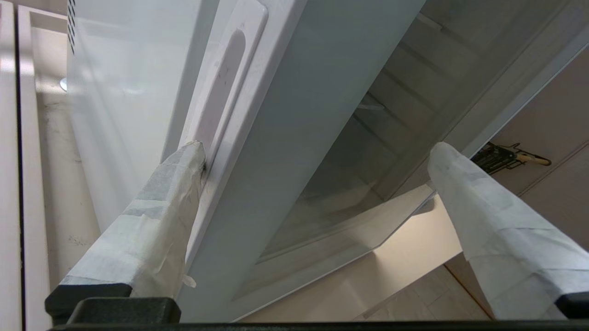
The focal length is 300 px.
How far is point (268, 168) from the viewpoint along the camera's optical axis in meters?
0.176

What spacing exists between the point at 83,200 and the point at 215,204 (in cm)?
29.5

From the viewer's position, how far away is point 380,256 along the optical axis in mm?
504

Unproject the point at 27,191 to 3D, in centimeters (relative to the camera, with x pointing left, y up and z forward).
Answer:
(30.2, -2.6, 33.2)

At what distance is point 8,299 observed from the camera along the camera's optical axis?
0.815 ft

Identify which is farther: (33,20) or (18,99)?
(33,20)

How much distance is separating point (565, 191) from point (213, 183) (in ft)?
5.979

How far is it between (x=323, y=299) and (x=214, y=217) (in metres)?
0.273

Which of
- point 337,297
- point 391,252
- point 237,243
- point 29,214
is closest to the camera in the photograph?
point 237,243

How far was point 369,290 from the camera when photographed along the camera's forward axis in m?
0.442

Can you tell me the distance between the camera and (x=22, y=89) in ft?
1.426

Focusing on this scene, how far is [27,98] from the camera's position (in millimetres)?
427

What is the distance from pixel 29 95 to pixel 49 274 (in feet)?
0.958

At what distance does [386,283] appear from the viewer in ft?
1.528

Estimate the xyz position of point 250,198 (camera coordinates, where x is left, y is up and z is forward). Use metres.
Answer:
(0.029, -0.019, 0.190)

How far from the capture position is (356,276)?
1.477 ft

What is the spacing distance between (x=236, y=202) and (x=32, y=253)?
0.250m

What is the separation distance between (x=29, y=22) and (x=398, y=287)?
2.651ft

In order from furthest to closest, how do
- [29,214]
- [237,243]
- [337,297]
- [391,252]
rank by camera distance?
[391,252], [337,297], [29,214], [237,243]

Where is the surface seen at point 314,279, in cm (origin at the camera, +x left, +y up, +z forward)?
(-2.5, -14.7, 39.6)

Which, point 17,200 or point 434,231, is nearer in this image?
point 17,200

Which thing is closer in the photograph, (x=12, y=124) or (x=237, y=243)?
(x=237, y=243)

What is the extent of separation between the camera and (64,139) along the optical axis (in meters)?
0.425
